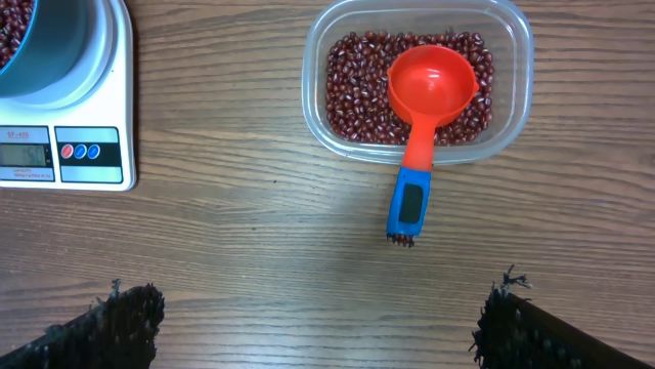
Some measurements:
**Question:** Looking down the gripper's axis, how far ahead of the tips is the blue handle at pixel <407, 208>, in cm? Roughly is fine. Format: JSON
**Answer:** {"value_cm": 12}

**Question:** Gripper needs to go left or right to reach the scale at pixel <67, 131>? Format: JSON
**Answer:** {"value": "left"}

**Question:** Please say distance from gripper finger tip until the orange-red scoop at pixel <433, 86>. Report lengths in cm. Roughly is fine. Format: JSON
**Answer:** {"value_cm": 23}

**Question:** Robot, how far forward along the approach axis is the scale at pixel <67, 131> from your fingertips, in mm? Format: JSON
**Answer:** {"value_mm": 237}

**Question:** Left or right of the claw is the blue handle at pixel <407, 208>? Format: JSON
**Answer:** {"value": "right"}

